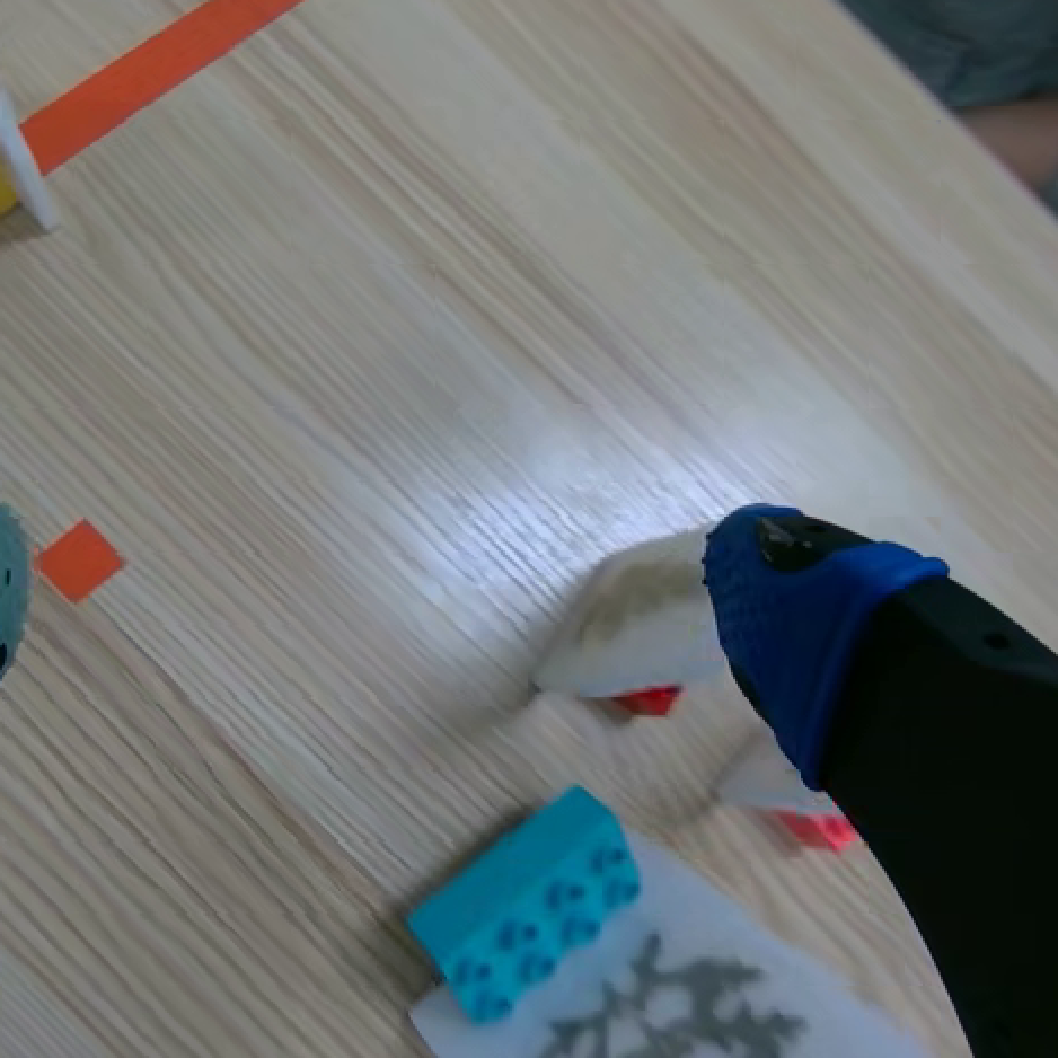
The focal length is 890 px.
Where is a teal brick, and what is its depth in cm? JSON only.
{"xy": [529, 898], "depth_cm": 24.3}
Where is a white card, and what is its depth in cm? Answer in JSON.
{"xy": [632, 628], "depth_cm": 25.0}
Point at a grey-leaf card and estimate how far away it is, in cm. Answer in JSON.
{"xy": [675, 1014], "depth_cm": 23.2}
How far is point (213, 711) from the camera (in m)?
0.270
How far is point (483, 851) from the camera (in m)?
0.279
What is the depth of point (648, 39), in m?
0.365
